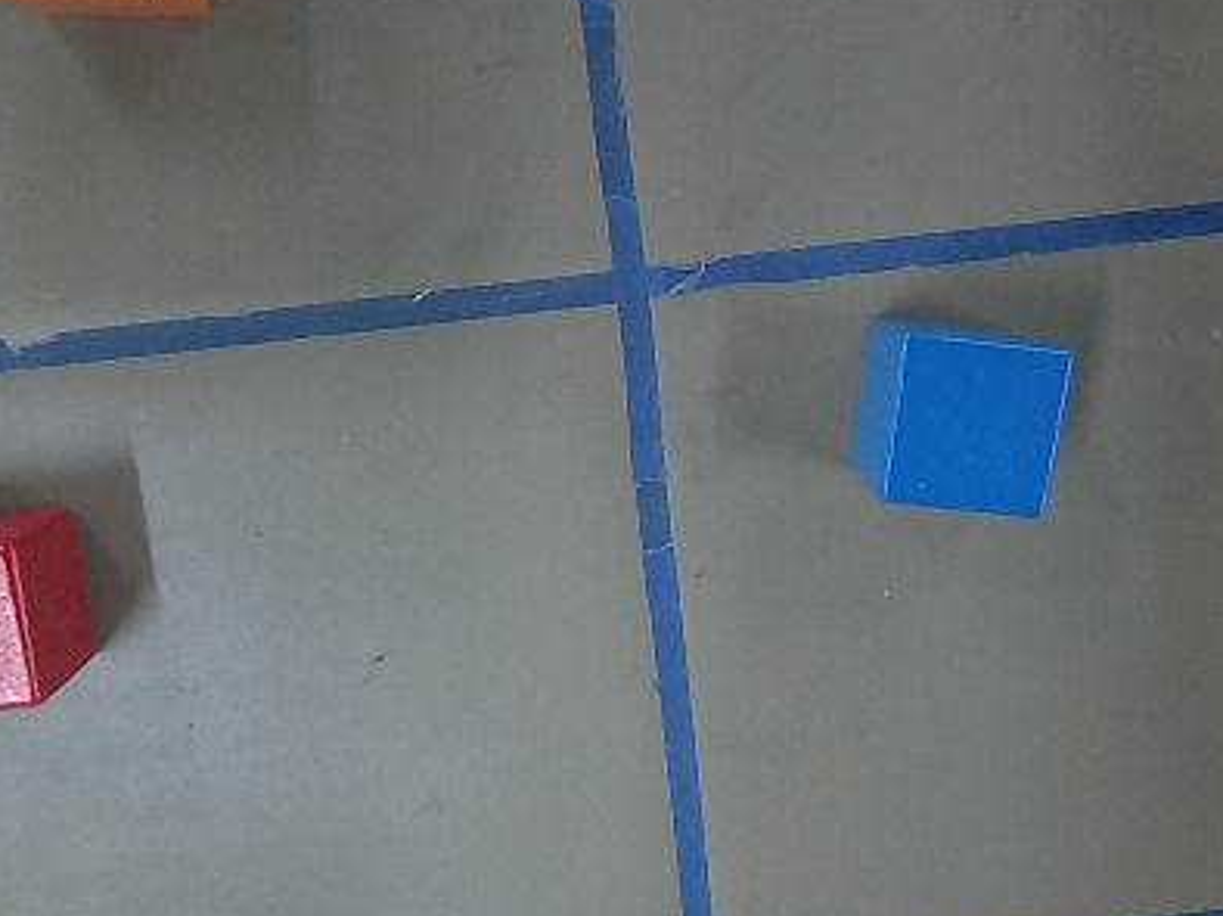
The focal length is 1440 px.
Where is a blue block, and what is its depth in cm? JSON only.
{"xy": [960, 405], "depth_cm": 40.7}
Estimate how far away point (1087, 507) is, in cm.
46.6
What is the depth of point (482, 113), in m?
0.431
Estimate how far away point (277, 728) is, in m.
0.467
